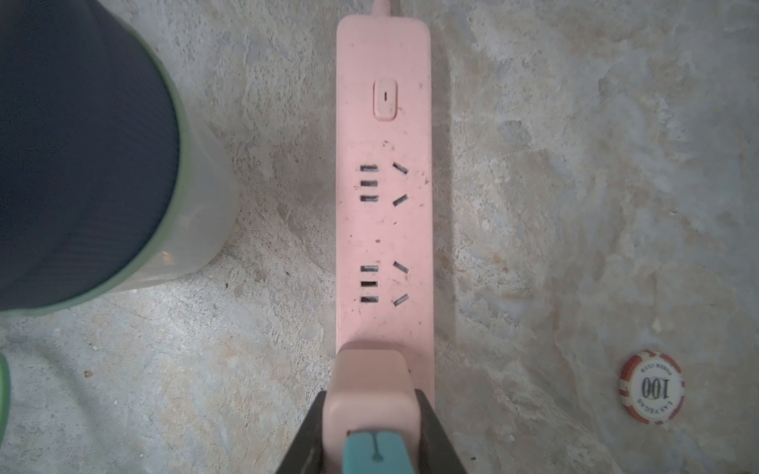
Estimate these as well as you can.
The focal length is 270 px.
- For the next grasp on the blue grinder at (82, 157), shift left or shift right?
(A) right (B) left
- (B)
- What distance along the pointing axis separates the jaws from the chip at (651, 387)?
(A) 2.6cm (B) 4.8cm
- (B)
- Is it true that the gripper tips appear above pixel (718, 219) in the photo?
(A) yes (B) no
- (B)
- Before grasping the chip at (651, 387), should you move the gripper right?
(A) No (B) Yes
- (B)
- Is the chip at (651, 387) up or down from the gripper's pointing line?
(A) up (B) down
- (B)
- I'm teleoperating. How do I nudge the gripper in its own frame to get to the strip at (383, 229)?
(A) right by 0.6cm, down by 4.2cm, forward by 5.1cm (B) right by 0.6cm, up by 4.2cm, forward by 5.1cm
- (B)
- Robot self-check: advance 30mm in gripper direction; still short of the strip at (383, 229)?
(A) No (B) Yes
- (B)
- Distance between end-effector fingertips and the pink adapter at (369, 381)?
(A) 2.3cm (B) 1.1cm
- (A)
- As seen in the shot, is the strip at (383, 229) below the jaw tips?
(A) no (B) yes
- (A)
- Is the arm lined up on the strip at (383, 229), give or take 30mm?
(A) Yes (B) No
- (B)
